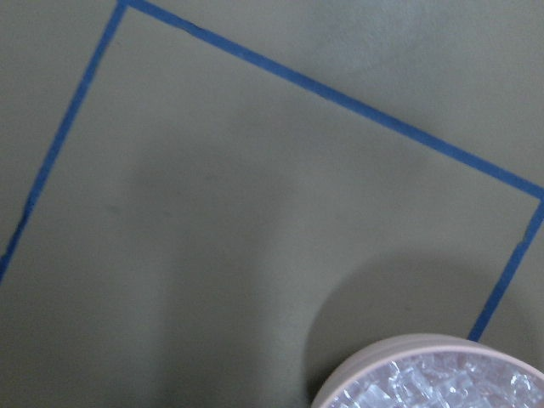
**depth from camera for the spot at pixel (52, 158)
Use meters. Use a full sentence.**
Seen from the camera, the spot at pixel (52, 158) lies at a depth of 0.337 m.

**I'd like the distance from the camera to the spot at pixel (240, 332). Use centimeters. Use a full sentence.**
Seen from the camera, the spot at pixel (240, 332) lies at a depth of 33.8 cm.

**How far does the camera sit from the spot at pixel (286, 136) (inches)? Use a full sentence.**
Relative to the camera, the spot at pixel (286, 136) sits at a depth of 12.9 in.

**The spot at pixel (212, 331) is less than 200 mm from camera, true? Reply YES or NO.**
NO

